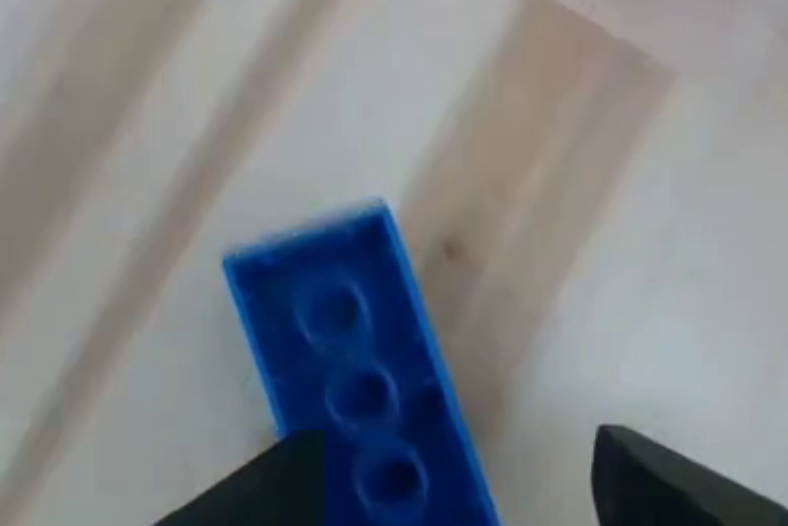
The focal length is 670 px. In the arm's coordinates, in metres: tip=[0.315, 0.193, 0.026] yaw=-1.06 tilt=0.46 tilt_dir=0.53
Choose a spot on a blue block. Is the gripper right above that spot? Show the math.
Blue block: pixel (361, 391)
Spot straight below the gripper: (460, 448)
Gap right in the image ≈ -0.018 m
Gap up in the image ≈ 0.010 m
Image right, in the arm's axes = (cos(yaw), sin(yaw)) = (cos(-1.06), sin(-1.06)) = (0.489, -0.872)
Image up, in the arm's axes = (-sin(yaw), cos(yaw)) = (0.872, 0.489)
Move = gap right × image right + gap up × image up = -0.018 × (0.489, -0.872) + 0.010 × (0.872, 0.489) = (0.000, 0.021) m
New position = tip + move = (0.315, 0.193) + (0.000, 0.021) = (0.315, 0.214) m
Length of the move = √(0.000² + 0.021²) = 0.021 m
Lined up (within 0.02 m)? 0.021 ≥ 0.02, so no
